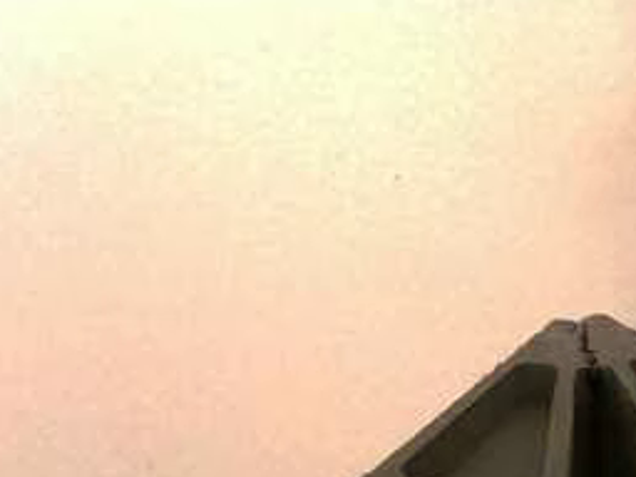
the point at (252,291) z distance from camera (inches) ... 15.9
the point at (207,239) range from camera (inches) ... 16.3
the point at (537,172) observed depth (inches) ... 15.5
nearer item, the point at (165,38) vs the point at (418,349) ... point at (418,349)
the point at (306,93) z distance from camera (inches) ... 16.7
the point at (48,279) depth (inches) ... 16.7
